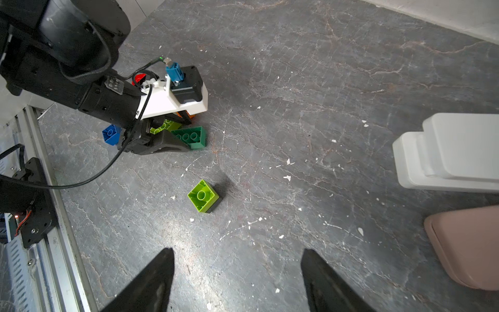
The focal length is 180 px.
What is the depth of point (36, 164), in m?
0.407
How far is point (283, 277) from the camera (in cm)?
23.4
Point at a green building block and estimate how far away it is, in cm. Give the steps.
Position in the image: (203, 196)
Edges: (194, 188), (211, 205)
Size in the image = √((211 - 194)² + (205 - 188)²) = 24 px
True size ≈ 3.8 cm
Depth = focal length · true size / size in the image = 180 · 3.8 / 24 = 28.5 cm
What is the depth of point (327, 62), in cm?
32.3
